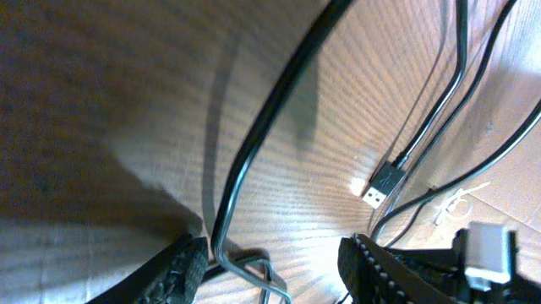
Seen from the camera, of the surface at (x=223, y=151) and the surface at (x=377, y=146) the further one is the surface at (x=377, y=146).
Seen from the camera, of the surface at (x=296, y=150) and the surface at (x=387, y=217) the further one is the surface at (x=387, y=217).
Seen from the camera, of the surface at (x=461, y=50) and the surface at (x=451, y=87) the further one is the surface at (x=451, y=87).
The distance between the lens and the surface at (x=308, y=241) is 17.4 centimeters.
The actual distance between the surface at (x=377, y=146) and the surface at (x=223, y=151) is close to 11.5 centimeters.
